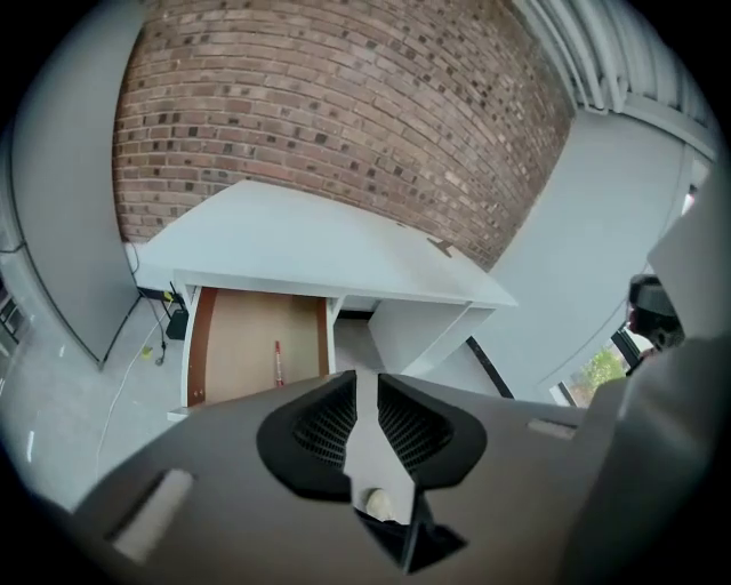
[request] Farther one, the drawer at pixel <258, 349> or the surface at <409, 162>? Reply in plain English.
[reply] The surface at <409, 162> is farther.
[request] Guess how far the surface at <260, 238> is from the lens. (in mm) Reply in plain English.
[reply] Close to 280 millimetres.
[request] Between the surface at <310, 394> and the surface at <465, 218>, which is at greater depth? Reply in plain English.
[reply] The surface at <465, 218> lies farther out.
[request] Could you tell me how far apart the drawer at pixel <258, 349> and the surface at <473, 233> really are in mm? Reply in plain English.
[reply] It comes to 1402 millimetres.
